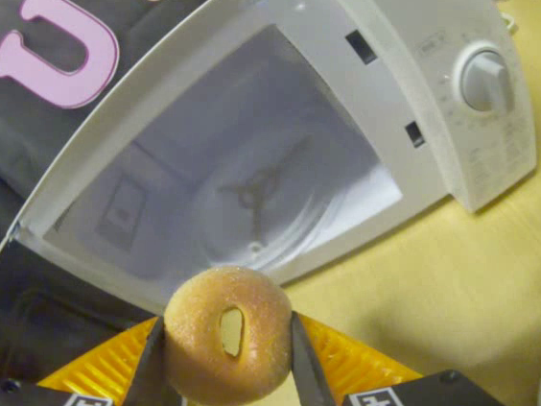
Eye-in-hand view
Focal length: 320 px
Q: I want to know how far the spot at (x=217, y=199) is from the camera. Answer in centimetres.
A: about 38.2 centimeters
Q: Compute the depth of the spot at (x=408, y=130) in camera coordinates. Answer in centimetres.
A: about 19.1 centimeters
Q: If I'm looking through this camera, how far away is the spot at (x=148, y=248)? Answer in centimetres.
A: about 33.8 centimeters
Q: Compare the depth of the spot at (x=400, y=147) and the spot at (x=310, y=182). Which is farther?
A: the spot at (x=310, y=182)
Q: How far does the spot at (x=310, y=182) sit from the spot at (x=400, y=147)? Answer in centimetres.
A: about 12.2 centimeters
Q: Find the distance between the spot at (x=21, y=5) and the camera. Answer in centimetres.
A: about 31.9 centimeters
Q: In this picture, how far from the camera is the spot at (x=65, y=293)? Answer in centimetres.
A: about 23.9 centimeters
